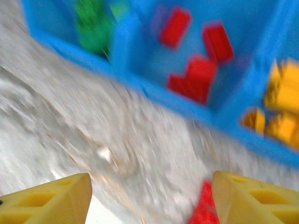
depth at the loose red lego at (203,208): 25.7 cm
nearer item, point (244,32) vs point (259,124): point (259,124)
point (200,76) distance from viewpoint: 27.1 cm
